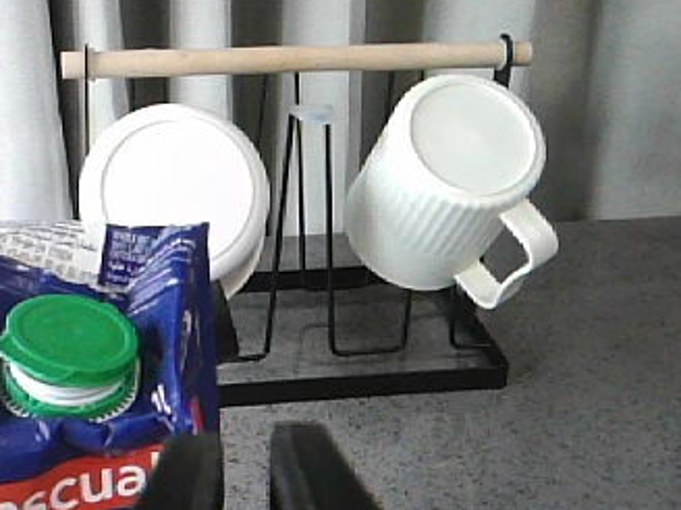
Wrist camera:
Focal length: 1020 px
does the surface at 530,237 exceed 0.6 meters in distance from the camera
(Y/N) N
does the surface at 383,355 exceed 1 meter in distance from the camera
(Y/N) N
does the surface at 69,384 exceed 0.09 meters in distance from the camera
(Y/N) Y
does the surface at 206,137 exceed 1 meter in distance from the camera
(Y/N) N
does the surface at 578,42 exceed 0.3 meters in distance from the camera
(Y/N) Y
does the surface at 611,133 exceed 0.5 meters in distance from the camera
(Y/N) Y
